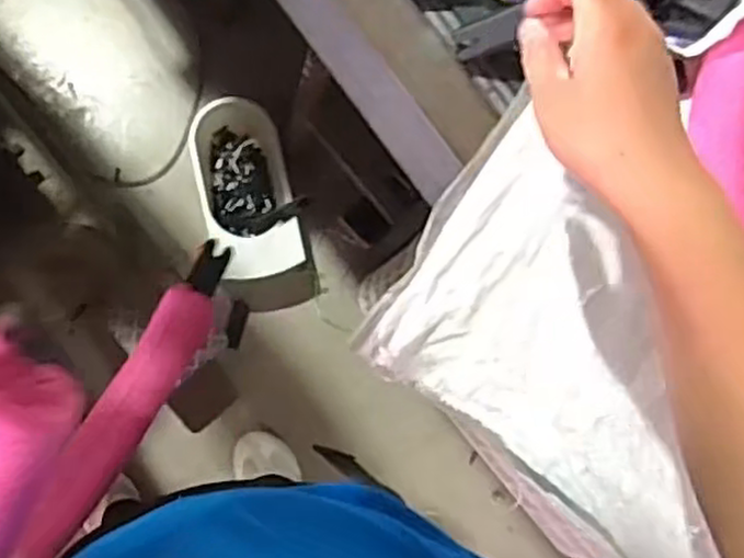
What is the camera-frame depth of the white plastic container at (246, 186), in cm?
138.0
